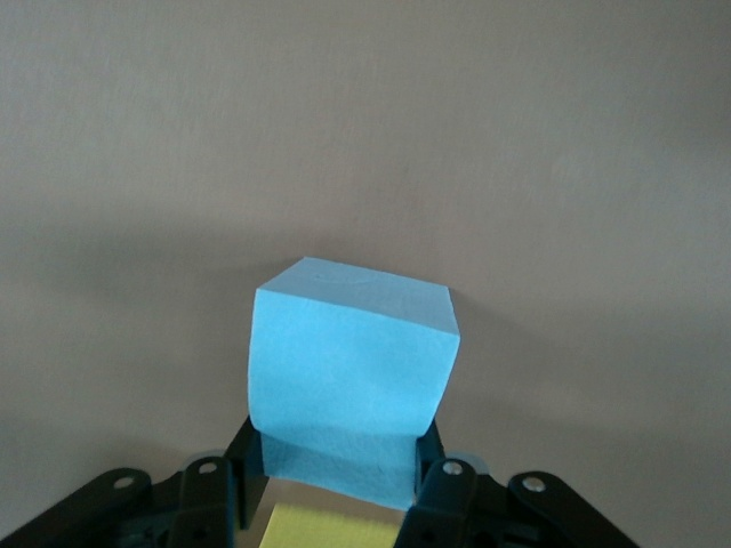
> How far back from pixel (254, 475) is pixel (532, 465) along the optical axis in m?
0.065
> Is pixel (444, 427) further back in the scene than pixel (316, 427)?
yep
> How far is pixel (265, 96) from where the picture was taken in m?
0.179
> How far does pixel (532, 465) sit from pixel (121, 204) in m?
0.214
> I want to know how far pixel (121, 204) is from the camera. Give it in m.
0.189
